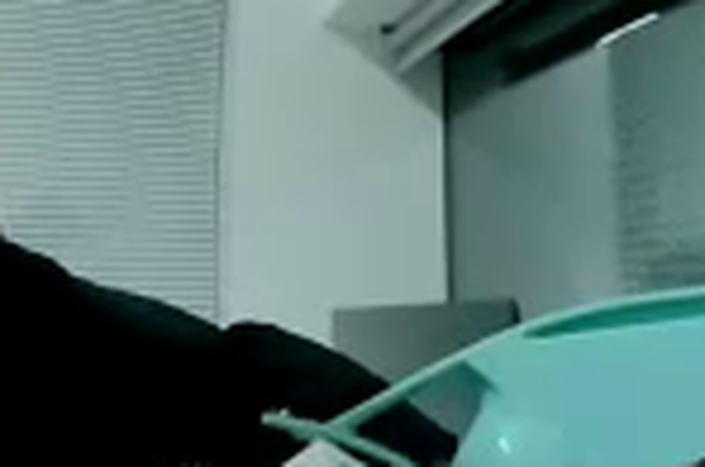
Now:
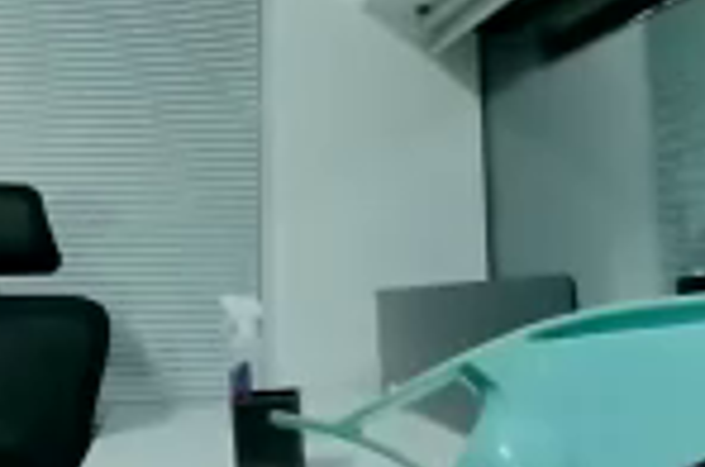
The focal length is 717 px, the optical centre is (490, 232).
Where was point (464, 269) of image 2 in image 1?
[423, 289]
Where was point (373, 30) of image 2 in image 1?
[337, 48]
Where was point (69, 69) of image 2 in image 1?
[30, 78]
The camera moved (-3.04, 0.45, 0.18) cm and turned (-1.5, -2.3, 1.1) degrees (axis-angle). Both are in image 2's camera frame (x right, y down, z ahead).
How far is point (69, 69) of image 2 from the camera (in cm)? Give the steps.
Same point in image 1: (30, 78)
Lens distortion: too large to triangulate
Depth by eye ≈ 151.3 cm
